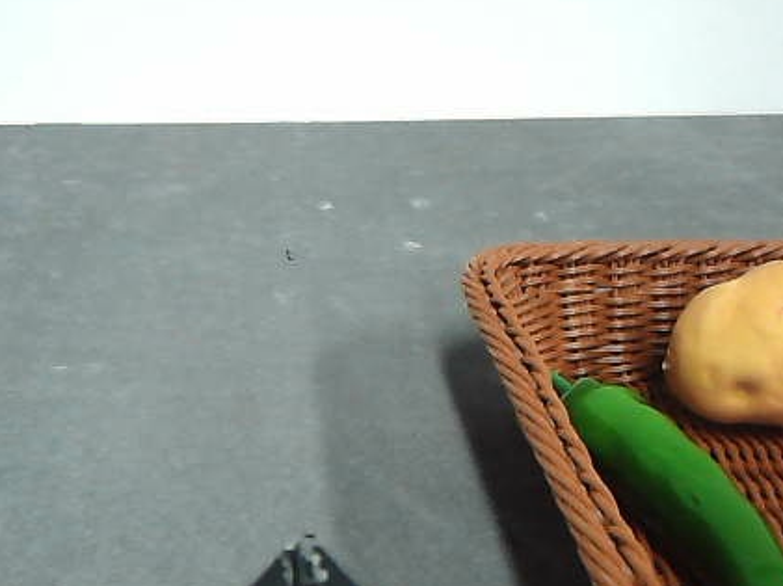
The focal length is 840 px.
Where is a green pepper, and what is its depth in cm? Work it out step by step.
Position in the image: (700, 536)
Opposite edges: (673, 562), (759, 514)
Span in pixels = √((759 - 673)² + (562 - 514)²) = 98 px
Actual span ≈ 3.0 cm
Distance from the camera = focal length · actual span / span in pixels = 840 · 3.0 / 98 = 25.7 cm
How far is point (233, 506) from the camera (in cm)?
31.6
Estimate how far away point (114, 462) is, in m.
0.337
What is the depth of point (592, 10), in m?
0.679
